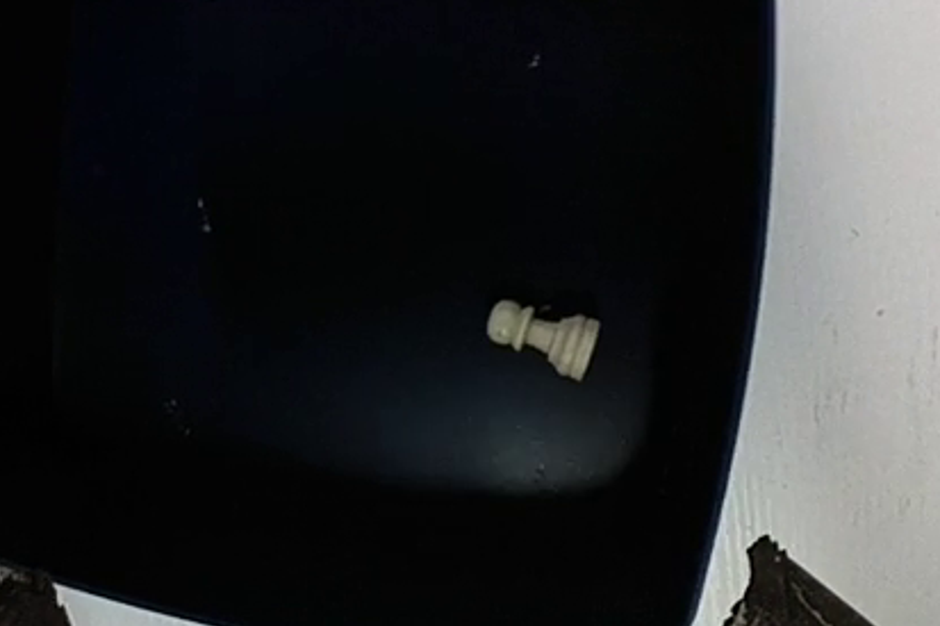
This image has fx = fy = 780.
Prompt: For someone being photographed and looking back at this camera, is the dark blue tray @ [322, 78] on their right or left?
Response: right

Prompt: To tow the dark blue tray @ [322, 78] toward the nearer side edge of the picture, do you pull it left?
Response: yes

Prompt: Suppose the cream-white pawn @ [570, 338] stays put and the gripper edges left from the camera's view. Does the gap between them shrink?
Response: no

